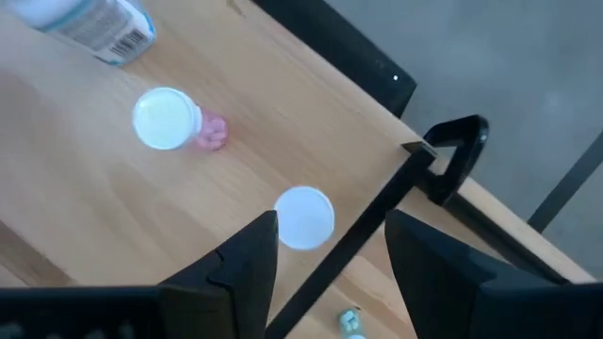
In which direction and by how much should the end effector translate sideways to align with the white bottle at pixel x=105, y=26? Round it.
left by 11 cm
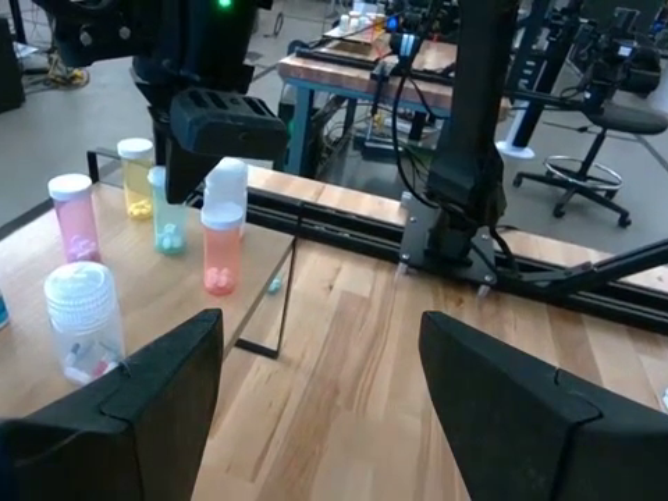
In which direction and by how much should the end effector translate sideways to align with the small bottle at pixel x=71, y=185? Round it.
left by 15 cm
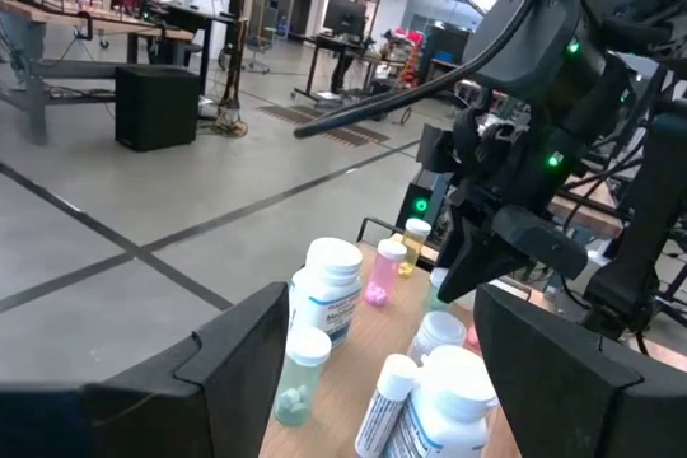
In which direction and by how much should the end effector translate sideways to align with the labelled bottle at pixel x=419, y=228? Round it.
right by 6 cm
